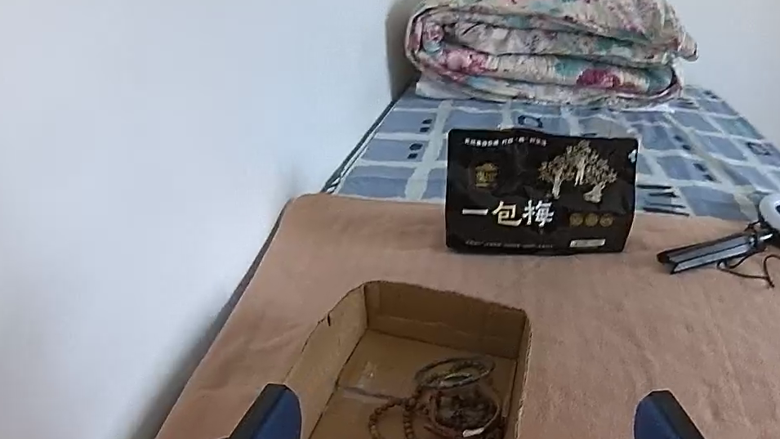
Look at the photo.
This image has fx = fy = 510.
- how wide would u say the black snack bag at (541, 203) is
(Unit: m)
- 0.148 meters
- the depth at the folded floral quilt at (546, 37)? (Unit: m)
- 1.132 meters
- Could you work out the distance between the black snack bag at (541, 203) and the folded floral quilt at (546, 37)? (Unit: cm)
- 72.4 centimeters
